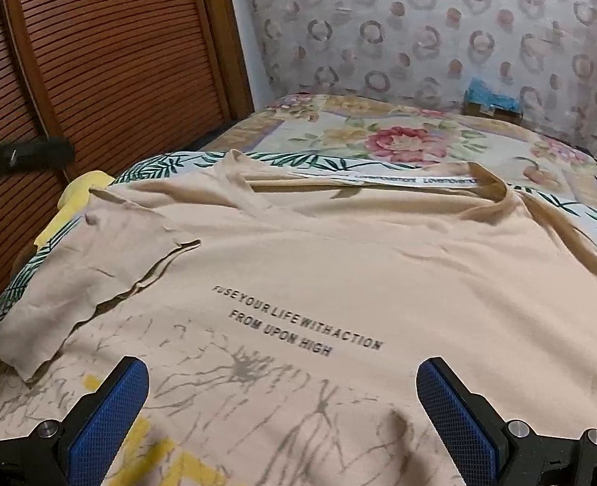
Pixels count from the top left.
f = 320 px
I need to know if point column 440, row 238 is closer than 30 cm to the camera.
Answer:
Yep
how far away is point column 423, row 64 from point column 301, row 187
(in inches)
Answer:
The distance of point column 301, row 187 from point column 423, row 64 is about 65.7 in.
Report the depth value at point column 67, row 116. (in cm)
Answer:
Seen from the camera, point column 67, row 116 lies at a depth of 75.2 cm.
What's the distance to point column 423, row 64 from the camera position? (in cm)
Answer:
Point column 423, row 64 appears at a camera distance of 149.2 cm.
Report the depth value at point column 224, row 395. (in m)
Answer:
Seen from the camera, point column 224, row 395 lies at a depth of 0.157 m.
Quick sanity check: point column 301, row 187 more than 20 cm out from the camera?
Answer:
Yep
